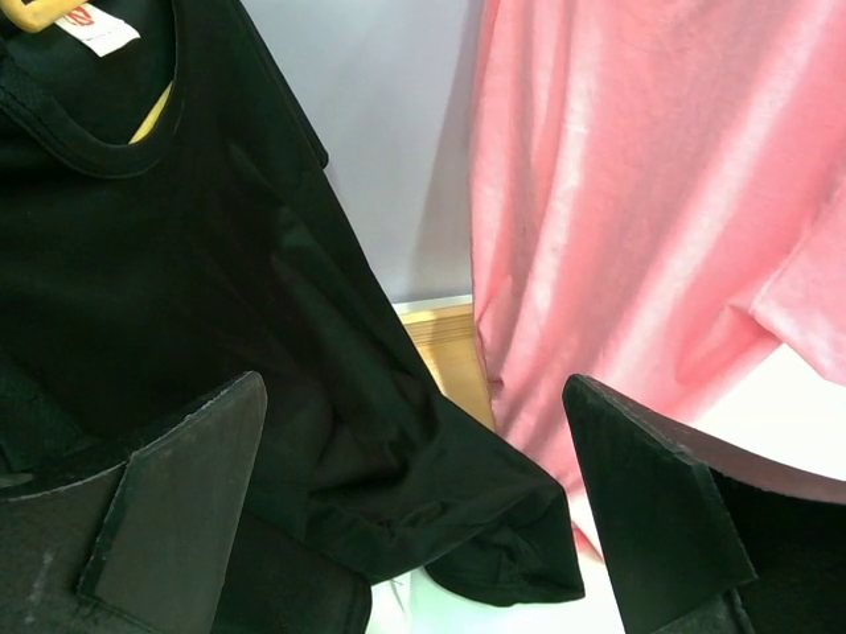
How far is it, along the gripper's heading, from the fingertips to the black t-shirt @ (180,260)? Use centimetres.
approx. 10.3 centimetres
What's the sideways correction so the jaws line up with the black t-shirt? Use centimetres.
left by 11.9 centimetres
